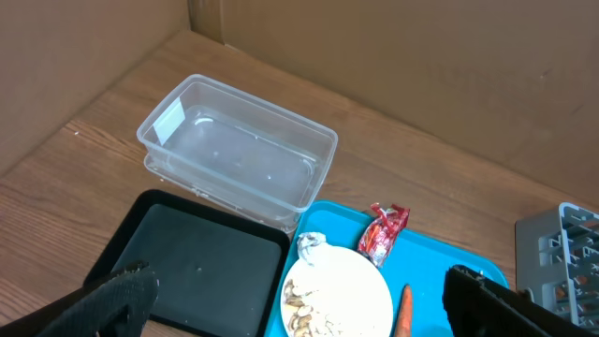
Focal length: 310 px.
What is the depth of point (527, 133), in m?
0.664
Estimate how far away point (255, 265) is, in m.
0.518
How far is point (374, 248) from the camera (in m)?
0.553
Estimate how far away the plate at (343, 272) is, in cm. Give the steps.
Real size ≈ 11.5 cm
Opposite edges: (337, 246), (337, 318)
Apparent size = 318 - 246 = 72 px
Depth = focal length · real size / apparent size = 310 · 11.5 / 72 = 49.5 cm
